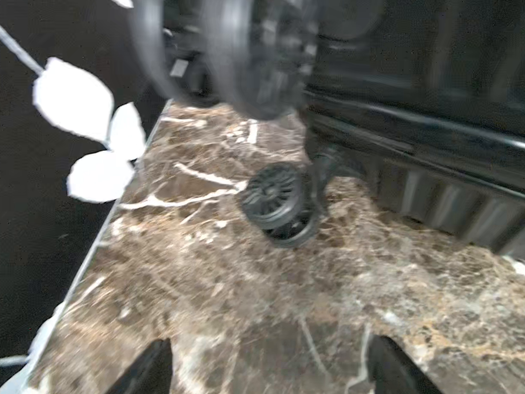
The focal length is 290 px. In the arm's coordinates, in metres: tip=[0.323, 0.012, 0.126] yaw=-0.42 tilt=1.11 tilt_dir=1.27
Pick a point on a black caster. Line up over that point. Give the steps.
Black caster: at (167, 29)
Where the gripper would land: (312, 380)
Error right in the picture: about -0.023 m
Error up in the picture: about 0.094 m
Picture right, in the arm's axes = (cos(yaw), sin(yaw)) = (cos(-0.42), sin(-0.42)) = (0.913, -0.408)
Picture up, in the arm's axes = (-sin(yaw), cos(yaw)) = (0.408, 0.913)
Move = error right * picture right + error up * picture up = -0.023 * (0.913, -0.408) + 0.094 * (0.408, 0.913) = (0.017, 0.095) m
Goal = tip + move = (0.323, 0.012) + (0.017, 0.095) = (0.340, 0.107) m
Length of the move = sqrt(0.017^2 + 0.095^2) = 0.097 m
Already lined up (within 0.02 m)? 0.097 >= 0.02, so no
